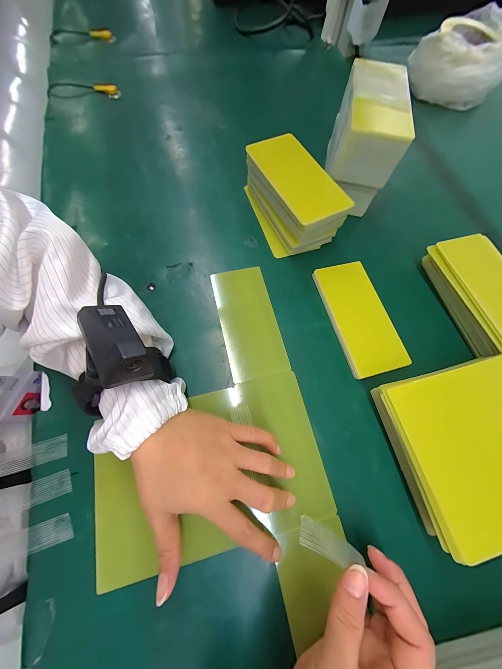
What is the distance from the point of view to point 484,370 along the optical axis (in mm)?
219

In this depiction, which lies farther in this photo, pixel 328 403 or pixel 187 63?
pixel 187 63

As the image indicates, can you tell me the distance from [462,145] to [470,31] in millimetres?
195

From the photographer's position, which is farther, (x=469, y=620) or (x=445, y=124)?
(x=445, y=124)

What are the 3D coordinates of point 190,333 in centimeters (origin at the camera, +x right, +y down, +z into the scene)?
(-7.1, -0.1, 26.2)

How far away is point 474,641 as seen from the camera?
7.02 inches

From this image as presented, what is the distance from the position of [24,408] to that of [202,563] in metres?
0.27

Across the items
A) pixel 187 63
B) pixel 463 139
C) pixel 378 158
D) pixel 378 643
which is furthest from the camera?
pixel 187 63

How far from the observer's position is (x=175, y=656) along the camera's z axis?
17.3cm

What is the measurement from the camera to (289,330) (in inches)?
10.72

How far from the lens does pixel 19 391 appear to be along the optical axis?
26.4cm

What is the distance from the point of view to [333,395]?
0.25m

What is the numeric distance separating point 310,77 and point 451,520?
32.55 inches

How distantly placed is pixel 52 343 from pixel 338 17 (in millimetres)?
806

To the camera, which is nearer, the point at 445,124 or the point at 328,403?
the point at 328,403

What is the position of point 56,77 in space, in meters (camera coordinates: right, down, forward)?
(-0.326, -0.432, 0.376)

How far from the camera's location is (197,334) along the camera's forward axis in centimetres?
26.3

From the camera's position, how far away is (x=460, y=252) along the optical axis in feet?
0.90

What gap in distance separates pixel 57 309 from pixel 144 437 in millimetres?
119

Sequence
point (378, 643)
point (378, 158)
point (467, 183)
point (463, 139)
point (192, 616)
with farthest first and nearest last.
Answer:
point (463, 139)
point (467, 183)
point (378, 158)
point (192, 616)
point (378, 643)

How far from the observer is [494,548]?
0.567 ft

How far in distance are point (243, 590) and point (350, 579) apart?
96mm

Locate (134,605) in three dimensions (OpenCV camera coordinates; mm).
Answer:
(-93, 216, 179)
